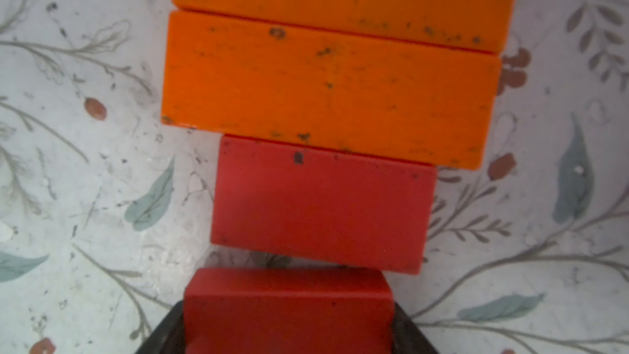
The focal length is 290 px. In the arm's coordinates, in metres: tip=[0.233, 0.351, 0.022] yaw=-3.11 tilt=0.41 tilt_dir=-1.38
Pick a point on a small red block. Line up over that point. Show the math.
Small red block: pixel (287, 330)
Going straight down, the gripper lands at: (288, 319)
Offset right in the image ≈ 0.001 m
Offset up in the image ≈ 0.004 m
Image right, in the arm's axes = (cos(yaw), sin(yaw)) = (cos(-3.11), sin(-3.11)) = (-1.000, -0.032)
Image up, in the arm's axes = (-sin(yaw), cos(yaw)) = (0.032, -1.000)
Move = offset right · image right + offset up · image up = 0.001 · (-1.000, -0.032) + 0.004 · (0.032, -1.000) = (-0.001, -0.004) m
Target = tip + move = (0.233, 0.351) + (-0.001, -0.004) = (0.232, 0.347) m
Distance to move = √((-0.001)² + (-0.004)²) = 0.004 m
Lined up before moving (within 0.02 m)? 0.004 < 0.02, so yes
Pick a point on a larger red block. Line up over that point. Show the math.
Larger red block: pixel (321, 206)
Going straight down, the gripper lands at: (288, 319)
Offset right in the image ≈ 0.010 m
Offset up in the image ≈ 0.038 m
Image right, in the arm's axes = (cos(yaw), sin(yaw)) = (cos(-3.11), sin(-3.11)) = (-1.000, -0.032)
Image up, in the arm's axes = (-sin(yaw), cos(yaw)) = (0.032, -1.000)
Move = offset right · image right + offset up · image up = 0.010 · (-1.000, -0.032) + 0.038 · (0.032, -1.000) = (-0.009, -0.038) m
Target = tip + move = (0.233, 0.351) + (-0.009, -0.038) = (0.224, 0.313) m
Distance to move = √((-0.009)² + (-0.038)²) = 0.039 m
Lined up before moving (within 0.02 m)? 0.039 ≥ 0.02, so no
